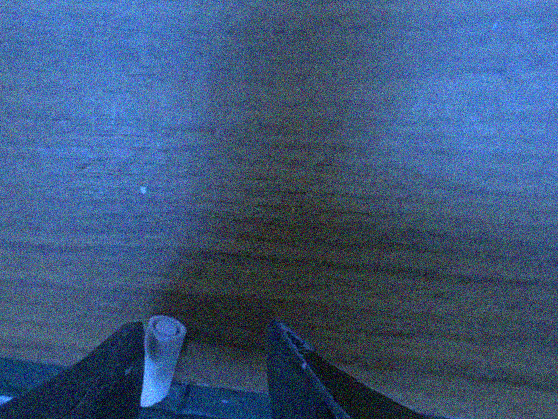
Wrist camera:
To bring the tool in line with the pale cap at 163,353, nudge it left.
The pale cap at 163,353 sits one hundred fifty-five millimetres from the camera.
